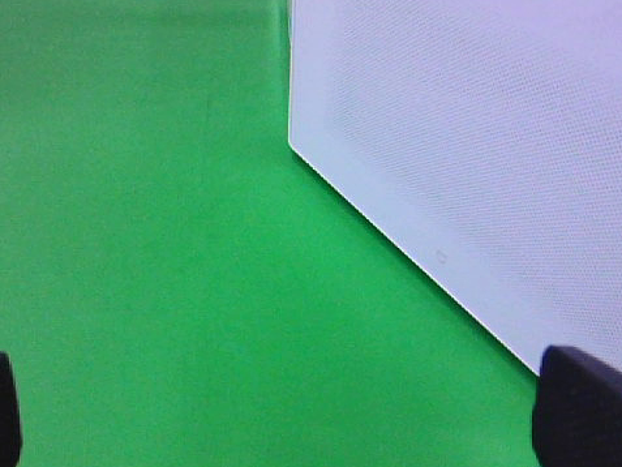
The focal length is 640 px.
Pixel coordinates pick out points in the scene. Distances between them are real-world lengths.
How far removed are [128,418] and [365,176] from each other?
0.220m

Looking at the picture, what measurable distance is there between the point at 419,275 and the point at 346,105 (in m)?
0.126

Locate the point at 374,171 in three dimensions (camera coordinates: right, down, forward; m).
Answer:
(0.043, -0.042, 0.437)

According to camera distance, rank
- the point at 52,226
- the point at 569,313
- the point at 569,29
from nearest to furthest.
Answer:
the point at 569,29, the point at 569,313, the point at 52,226

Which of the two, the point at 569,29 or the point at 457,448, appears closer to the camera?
the point at 569,29

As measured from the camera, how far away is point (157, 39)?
0.652 metres

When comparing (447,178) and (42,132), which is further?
(42,132)

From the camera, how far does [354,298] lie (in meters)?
0.431

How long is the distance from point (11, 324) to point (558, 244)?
0.336 m

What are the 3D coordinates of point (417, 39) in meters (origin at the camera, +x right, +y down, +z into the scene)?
(0.057, -0.104, 0.349)

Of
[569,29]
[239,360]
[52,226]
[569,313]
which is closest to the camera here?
[569,29]

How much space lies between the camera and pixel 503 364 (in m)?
0.398

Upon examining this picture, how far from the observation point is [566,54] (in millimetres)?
276

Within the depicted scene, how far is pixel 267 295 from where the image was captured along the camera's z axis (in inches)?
16.99

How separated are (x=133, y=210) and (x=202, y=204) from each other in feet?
0.174

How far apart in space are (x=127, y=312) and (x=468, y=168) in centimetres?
23.5

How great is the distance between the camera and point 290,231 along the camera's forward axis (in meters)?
0.471

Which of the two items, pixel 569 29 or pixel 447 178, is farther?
pixel 447 178

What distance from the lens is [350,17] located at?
1.287ft

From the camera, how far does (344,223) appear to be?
476mm

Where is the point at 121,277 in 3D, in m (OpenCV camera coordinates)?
(-0.132, 0.030, 0.443)

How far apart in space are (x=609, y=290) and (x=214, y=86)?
15.70 inches

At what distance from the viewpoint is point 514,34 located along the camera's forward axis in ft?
0.966
